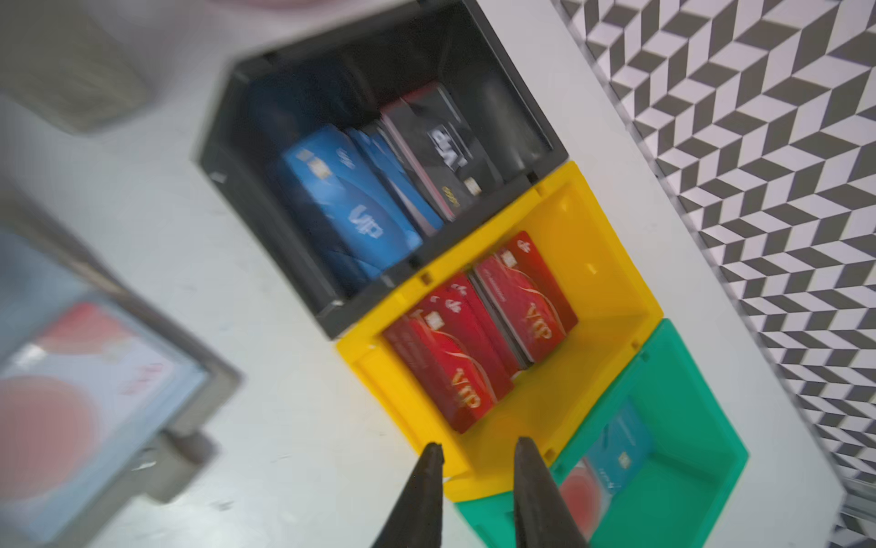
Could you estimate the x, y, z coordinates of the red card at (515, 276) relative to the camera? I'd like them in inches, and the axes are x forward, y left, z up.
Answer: (9.4, -1.5, 0.3)
